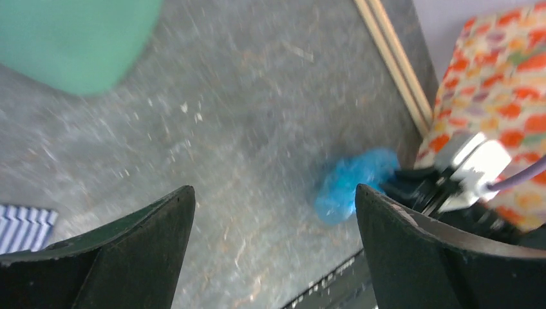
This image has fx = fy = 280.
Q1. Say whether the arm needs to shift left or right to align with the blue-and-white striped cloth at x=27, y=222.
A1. left

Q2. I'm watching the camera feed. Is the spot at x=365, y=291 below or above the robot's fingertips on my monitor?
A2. In the image, the spot at x=365, y=291 is below the robot's fingertips.

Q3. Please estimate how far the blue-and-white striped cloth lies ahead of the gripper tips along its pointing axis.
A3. 2.4 inches from the fingertips.

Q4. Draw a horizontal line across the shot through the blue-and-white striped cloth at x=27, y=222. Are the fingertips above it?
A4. Yes.

